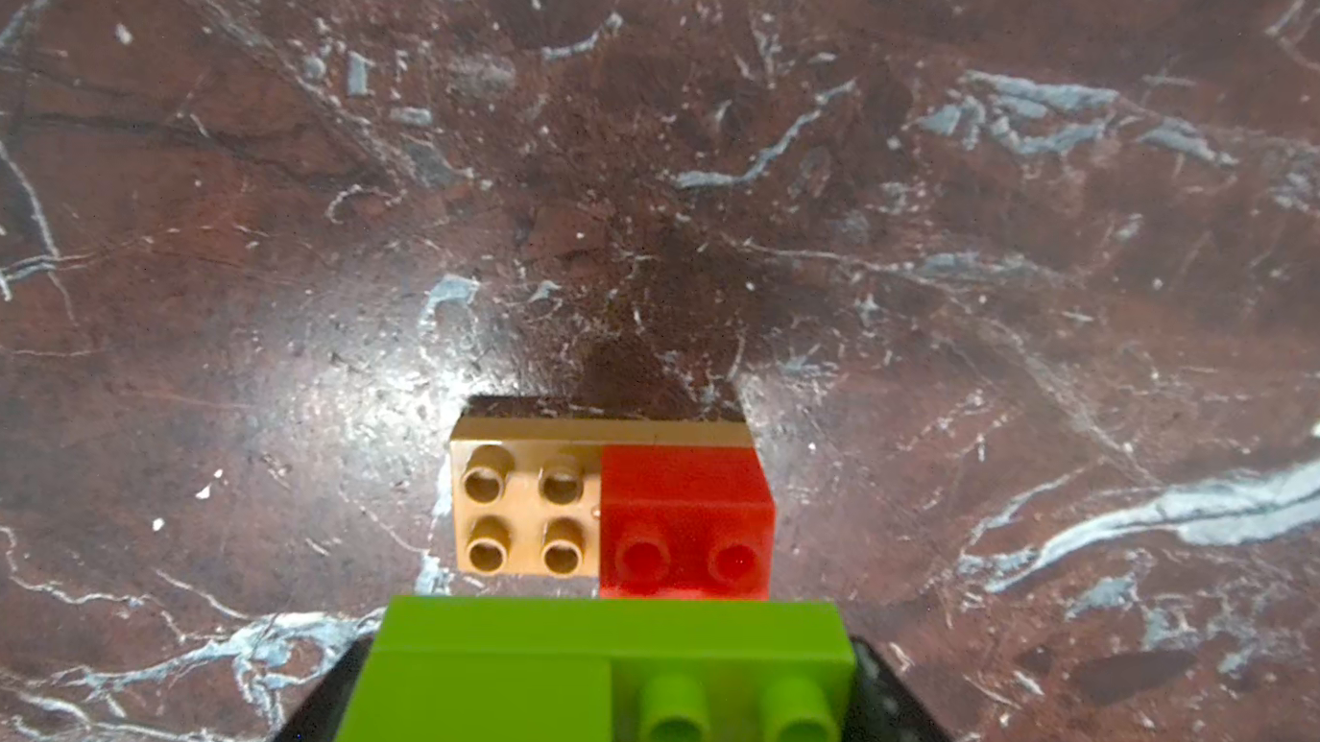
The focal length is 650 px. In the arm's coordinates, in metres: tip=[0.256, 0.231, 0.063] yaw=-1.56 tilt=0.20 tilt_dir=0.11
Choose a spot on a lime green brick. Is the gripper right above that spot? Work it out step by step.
Lime green brick: at (596, 712)
Spot straight below the gripper: (607, 670)
Gap right in the image ~ -0.001 m
Gap up in the image ~ 0.010 m, ignoring height (the point only appears below the landing spot because of the viewpoint)
Image right, in the arm's axes = (cos(yaw), sin(yaw)) = (cos(-1.56), sin(-1.56)) = (0.011, -1.000)
Image up, in the arm's axes = (-sin(yaw), cos(yaw)) = (1.000, 0.011)
Move = gap right * image right + gap up * image up = -0.001 * (0.011, -1.000) + 0.010 * (1.000, 0.011) = (0.010, 0.001) m
Goal = tip + move = (0.256, 0.231) + (0.010, 0.001) = (0.266, 0.232) m
Length of the move = sqrt(0.010**2 + 0.001**2) = 0.010 m
Lined up (within 0.02 m)? 0.010 < 0.02, so yes
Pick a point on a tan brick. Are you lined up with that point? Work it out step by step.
Tan brick: at (521, 514)
Spot straight below the gripper: (607, 670)
Gap right in the image ~ -0.019 m
Gap up in the image ~ -0.004 m
Image right, in the arm's axes = (cos(yaw), sin(yaw)) = (cos(-1.56), sin(-1.56)) = (0.011, -1.000)
Image up, in the arm's axes = (-sin(yaw), cos(yaw)) = (1.000, 0.011)
Move = gap right * image right + gap up * image up = -0.019 * (0.011, -1.000) + (-0.004) * (1.000, 0.011) = (-0.004, 0.019) m
Goal = tip + move = (0.256, 0.231) + (-0.004, 0.019) = (0.252, 0.250) m
Length of the move = sqrt((-0.004)**2 + 0.019**2) = 0.019 m
Lined up (within 0.02 m)? 0.019 < 0.02, so yes
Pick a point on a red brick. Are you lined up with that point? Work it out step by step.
Red brick: at (684, 523)
Spot straight below the gripper: (607, 670)
Gap right in the image ~ 0.013 m
Gap up in the image ~ 0.008 m
Image right, in the arm's axes = (cos(yaw), sin(yaw)) = (cos(-1.56), sin(-1.56)) = (0.011, -1.000)
Image up, in the arm's axes = (-sin(yaw), cos(yaw)) = (1.000, 0.011)
Move = gap right * image right + gap up * image up = 0.013 * (0.011, -1.000) + 0.008 * (1.000, 0.011) = (0.008, -0.013) m
Goal = tip + move = (0.256, 0.231) + (0.008, -0.013) = (0.264, 0.218) m
Length of the move = sqrt(0.008**2 + (-0.013)**2) = 0.015 m
Lined up (within 0.02 m)? 0.015 < 0.02, so yes
